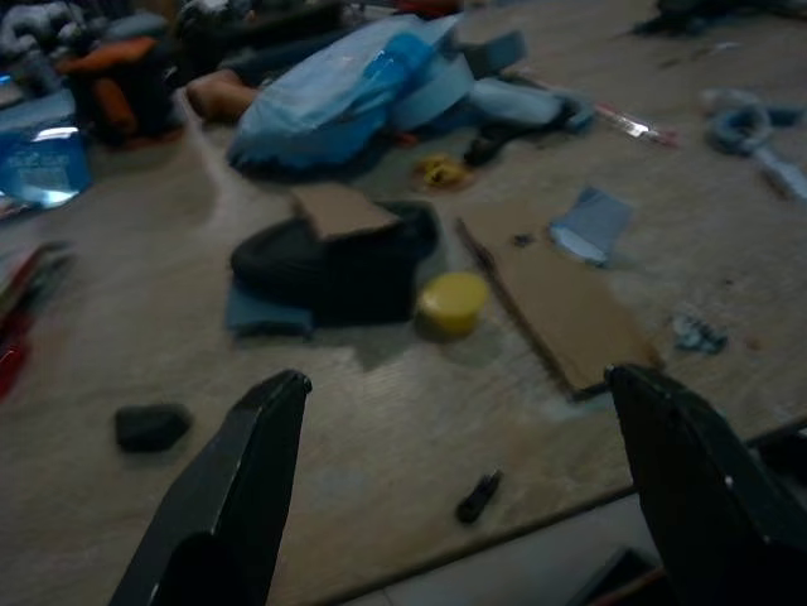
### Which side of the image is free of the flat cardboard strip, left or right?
left

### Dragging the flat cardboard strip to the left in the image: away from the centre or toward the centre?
toward the centre

